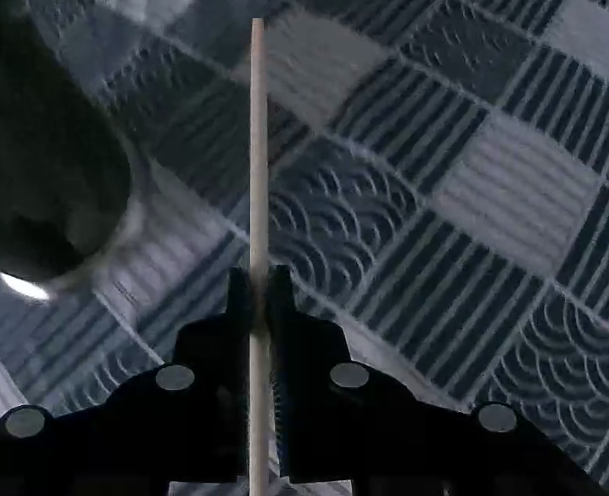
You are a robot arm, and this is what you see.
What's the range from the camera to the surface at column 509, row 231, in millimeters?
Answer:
The surface at column 509, row 231 sits about 233 millimeters away.
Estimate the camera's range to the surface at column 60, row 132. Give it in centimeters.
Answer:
I'd say 17.5 centimeters.
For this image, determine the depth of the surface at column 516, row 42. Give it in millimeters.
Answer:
It's roughly 275 millimeters from the lens.
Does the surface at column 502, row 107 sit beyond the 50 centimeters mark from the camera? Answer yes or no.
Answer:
No.
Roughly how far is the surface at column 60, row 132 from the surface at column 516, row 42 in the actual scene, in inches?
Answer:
That's roughly 10.9 inches.
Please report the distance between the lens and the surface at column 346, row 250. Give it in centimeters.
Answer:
Its depth is about 23.8 centimeters.
